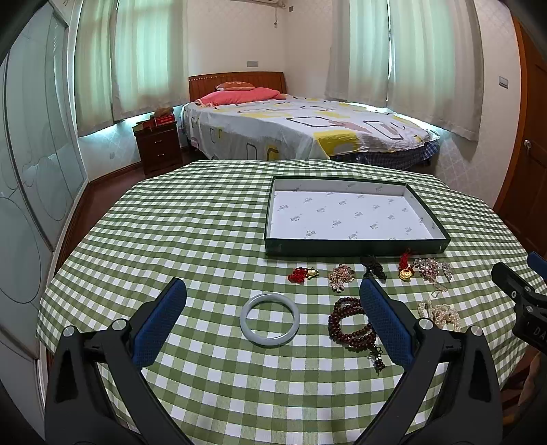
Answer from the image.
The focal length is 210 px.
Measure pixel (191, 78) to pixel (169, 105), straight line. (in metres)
around 0.43 m

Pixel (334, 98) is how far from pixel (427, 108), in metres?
around 1.07 m

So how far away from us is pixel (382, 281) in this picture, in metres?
around 0.27 m

